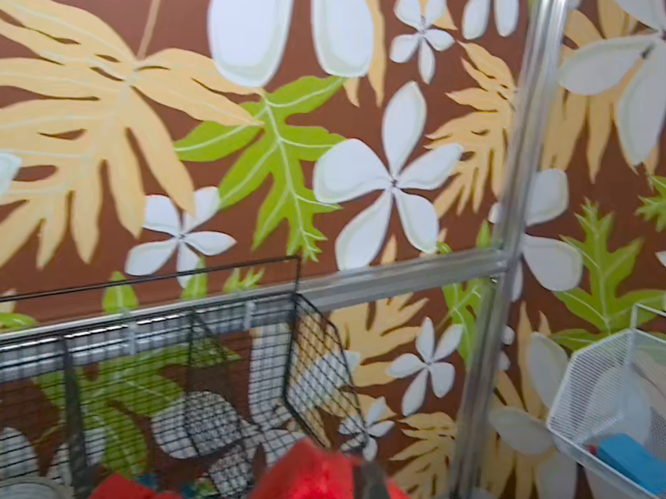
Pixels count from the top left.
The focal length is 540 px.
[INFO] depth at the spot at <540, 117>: 728 mm
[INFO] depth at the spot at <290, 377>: 659 mm
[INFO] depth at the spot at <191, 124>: 487 mm
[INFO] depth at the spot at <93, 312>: 503 mm
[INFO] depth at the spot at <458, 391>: 877 mm
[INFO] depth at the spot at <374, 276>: 663 mm
